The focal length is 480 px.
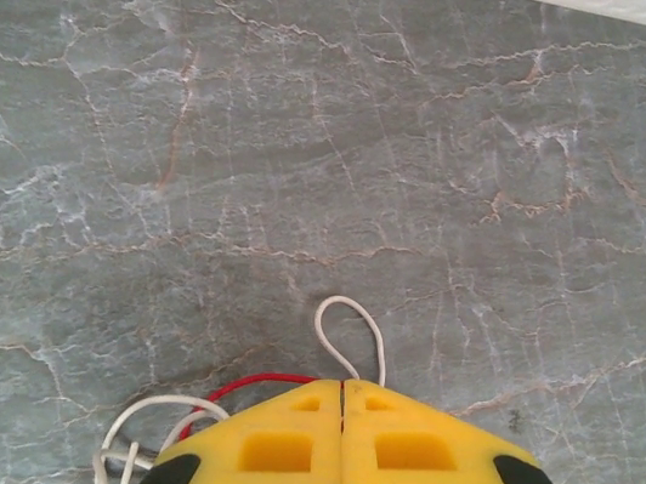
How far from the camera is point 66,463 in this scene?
130 mm

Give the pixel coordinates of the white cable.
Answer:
[380, 346]

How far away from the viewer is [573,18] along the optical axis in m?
0.173

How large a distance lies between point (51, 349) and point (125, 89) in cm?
7.4

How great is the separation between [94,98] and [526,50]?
0.146 m

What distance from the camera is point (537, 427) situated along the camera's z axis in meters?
0.165

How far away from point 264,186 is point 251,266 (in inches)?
0.96

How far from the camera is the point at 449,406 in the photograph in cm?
15.7

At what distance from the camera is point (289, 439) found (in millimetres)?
72

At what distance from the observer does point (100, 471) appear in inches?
5.18

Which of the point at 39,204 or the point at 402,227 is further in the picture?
the point at 402,227

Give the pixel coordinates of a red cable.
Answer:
[260,377]

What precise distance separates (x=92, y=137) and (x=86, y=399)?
7.1cm

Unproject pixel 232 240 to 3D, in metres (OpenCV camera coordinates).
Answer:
(-0.026, 0.000, 0.141)

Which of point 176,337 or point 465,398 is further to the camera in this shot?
point 465,398

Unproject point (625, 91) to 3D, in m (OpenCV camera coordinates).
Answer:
(0.120, -0.060, 0.179)

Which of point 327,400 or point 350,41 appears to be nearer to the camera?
point 327,400

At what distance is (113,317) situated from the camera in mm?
133

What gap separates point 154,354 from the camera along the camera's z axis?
0.444 feet
